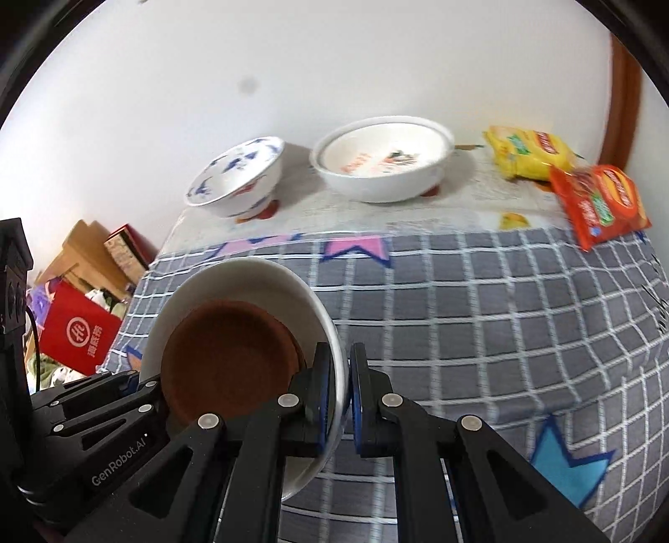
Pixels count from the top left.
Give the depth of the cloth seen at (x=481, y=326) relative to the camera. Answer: Maybe 20.8cm.
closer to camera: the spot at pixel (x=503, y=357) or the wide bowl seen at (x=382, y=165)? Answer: That's the spot at pixel (x=503, y=357).
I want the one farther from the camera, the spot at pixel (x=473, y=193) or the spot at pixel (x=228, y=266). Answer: The more distant is the spot at pixel (x=473, y=193).
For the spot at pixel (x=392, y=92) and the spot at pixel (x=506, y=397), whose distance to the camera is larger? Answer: The spot at pixel (x=392, y=92), I'd say.
